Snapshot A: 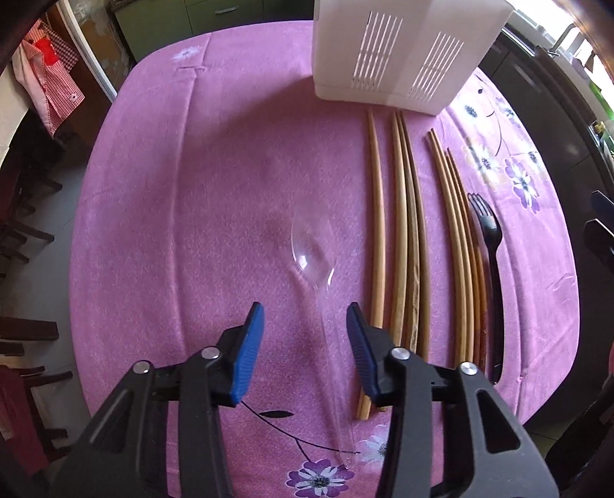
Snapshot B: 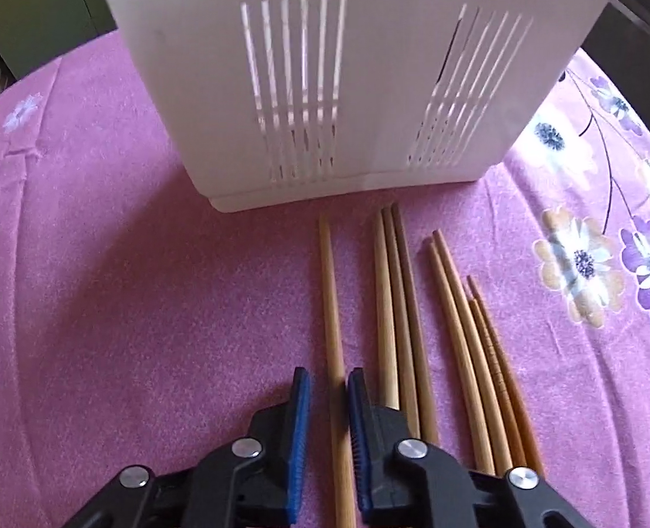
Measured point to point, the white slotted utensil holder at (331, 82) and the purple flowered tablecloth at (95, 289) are 129mm apart.
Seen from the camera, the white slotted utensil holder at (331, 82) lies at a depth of 93mm.
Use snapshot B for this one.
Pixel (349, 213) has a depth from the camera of 154mm.
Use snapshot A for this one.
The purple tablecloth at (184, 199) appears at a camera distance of 152mm.
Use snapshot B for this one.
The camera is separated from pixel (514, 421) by 120mm.
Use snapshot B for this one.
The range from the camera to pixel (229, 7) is 64mm.
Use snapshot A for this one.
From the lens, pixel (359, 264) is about 147mm away.
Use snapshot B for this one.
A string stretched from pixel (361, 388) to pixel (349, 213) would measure 77mm.
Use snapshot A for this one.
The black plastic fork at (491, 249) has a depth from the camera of 147mm.
